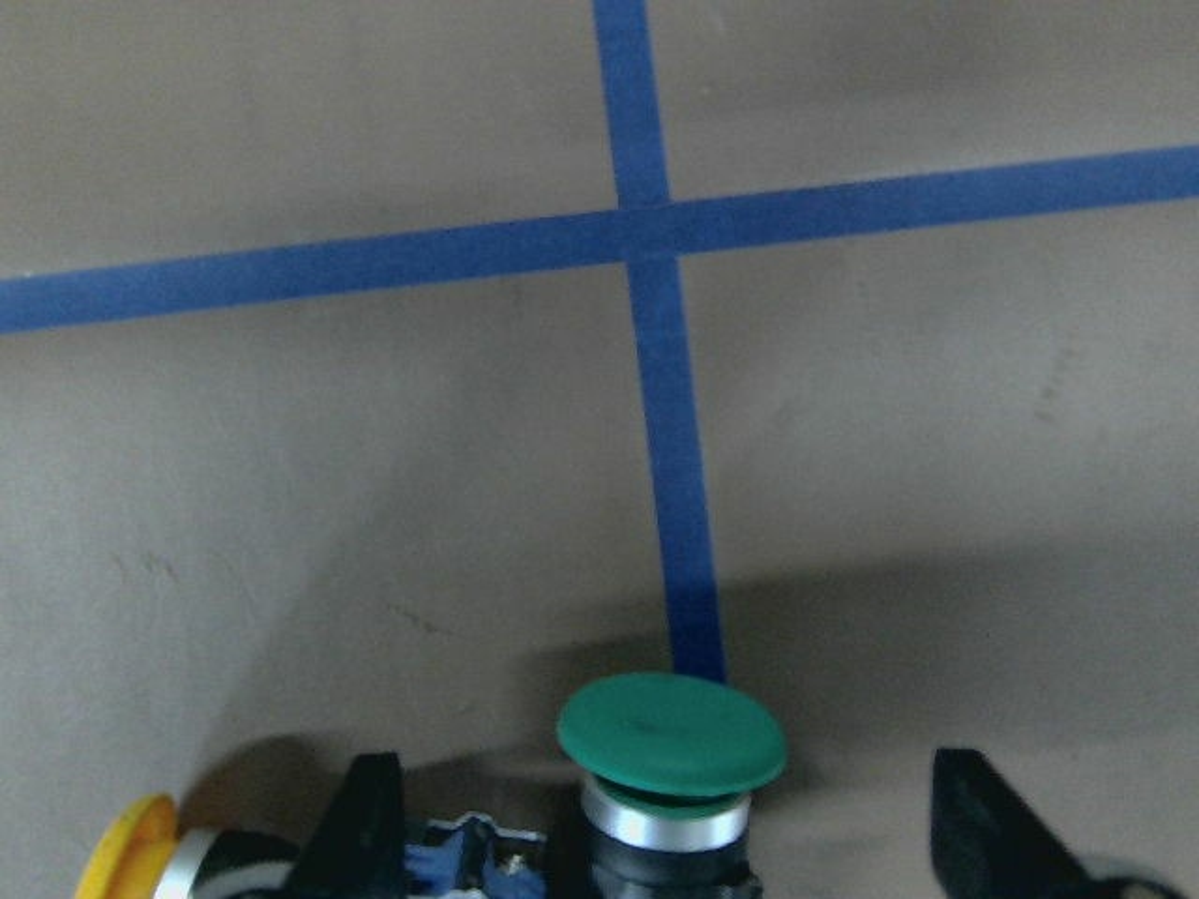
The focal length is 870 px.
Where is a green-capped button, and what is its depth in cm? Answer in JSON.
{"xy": [671, 735], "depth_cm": 14.1}
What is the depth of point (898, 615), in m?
0.169
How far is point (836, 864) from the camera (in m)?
0.171
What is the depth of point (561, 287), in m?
0.166
